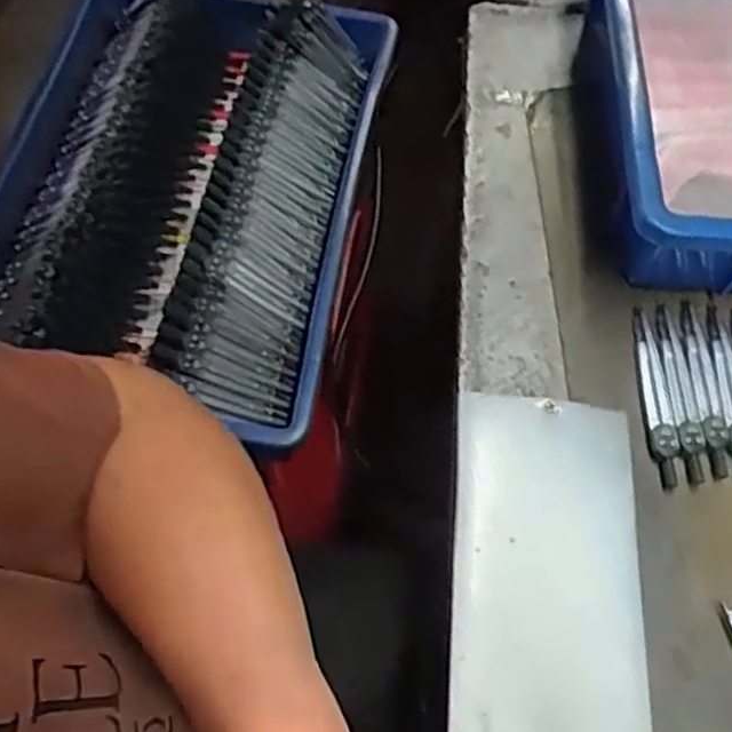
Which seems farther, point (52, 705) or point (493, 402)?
point (493, 402)

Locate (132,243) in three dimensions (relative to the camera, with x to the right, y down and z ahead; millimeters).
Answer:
(-177, -93, 620)

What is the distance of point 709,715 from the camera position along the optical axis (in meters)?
0.386

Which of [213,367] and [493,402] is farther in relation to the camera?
[213,367]

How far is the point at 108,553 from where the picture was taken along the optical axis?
27.8 cm

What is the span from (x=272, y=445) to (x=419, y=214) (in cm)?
81.2

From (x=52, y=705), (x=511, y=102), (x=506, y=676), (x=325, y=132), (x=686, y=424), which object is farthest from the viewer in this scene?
(x=325, y=132)

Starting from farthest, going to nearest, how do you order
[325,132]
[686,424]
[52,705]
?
[325,132] > [686,424] > [52,705]

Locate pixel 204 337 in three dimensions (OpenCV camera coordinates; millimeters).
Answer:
(-110, -19, 553)

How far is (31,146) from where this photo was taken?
0.680 metres

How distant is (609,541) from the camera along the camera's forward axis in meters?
0.422

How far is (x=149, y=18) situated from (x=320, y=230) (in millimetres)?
223

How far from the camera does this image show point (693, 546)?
1.395 feet

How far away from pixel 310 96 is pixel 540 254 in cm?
28.9

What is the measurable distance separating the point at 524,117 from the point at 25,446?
40.6 centimetres

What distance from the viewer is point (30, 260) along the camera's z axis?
0.581 m

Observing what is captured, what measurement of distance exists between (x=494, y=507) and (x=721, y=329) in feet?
0.598

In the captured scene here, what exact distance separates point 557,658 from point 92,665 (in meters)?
0.220

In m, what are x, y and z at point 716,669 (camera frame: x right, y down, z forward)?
(0.169, 0.147, 0.396)

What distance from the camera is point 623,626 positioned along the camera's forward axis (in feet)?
1.319

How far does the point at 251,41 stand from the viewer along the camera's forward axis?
702mm

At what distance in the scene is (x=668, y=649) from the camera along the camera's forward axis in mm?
400

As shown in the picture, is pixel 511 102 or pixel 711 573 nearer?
pixel 711 573
